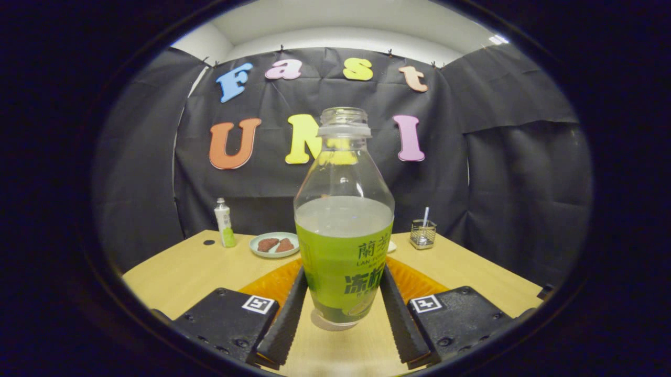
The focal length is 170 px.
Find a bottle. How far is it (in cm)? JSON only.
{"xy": [343, 200], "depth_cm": 8.9}
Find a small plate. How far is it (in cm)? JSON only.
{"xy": [278, 234], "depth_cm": 64.1}
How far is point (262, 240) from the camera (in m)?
0.57
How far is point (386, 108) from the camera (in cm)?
75.8
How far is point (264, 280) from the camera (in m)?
0.10
